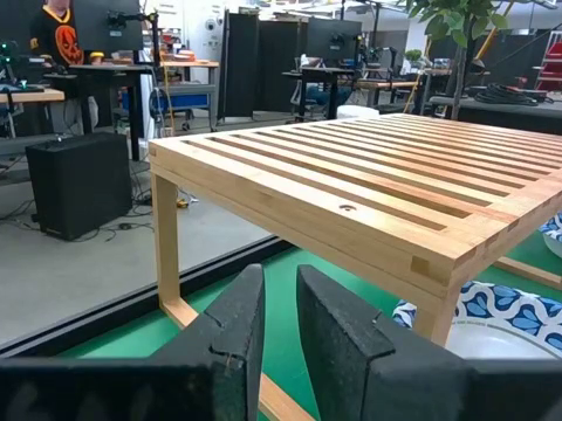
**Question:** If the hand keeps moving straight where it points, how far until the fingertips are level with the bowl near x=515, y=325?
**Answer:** Approximately 0.189 m.

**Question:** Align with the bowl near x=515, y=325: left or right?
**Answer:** Right.

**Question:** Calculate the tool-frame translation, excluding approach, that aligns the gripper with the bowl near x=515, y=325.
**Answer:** 0.232 m to the right, 0.155 m down.

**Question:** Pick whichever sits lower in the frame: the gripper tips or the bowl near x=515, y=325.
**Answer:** The bowl near x=515, y=325.

